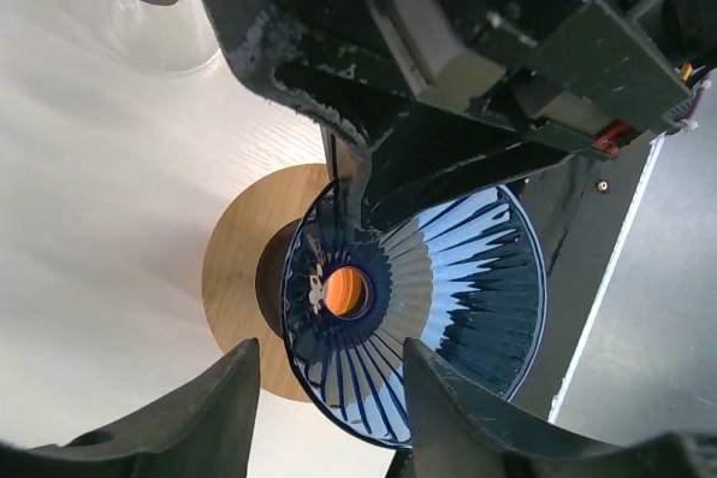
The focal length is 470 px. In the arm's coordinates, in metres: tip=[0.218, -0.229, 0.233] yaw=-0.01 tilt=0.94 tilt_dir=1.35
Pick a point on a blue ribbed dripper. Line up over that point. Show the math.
Blue ribbed dripper: pixel (464, 301)
Where the gripper would land: (321, 345)
Error right in the picture: about 0.057 m
Error up in the picture: about 0.015 m
Picture right, in the arm's axes = (cos(yaw), sin(yaw)) = (cos(-0.01), sin(-0.01)) = (1.000, -0.010)
Picture up, in the arm's axes = (-sin(yaw), cos(yaw)) = (0.010, 1.000)
Move = error right * picture right + error up * picture up = 0.057 * (1.000, -0.010) + 0.015 * (0.010, 1.000) = (0.057, 0.014) m
Goal = tip + move = (0.218, -0.229) + (0.057, 0.014) = (0.275, -0.215) m
Length of the move = sqrt(0.057^2 + 0.014^2) = 0.059 m
Lined up before the move (within 0.02 m)? 0.059 >= 0.02, so no
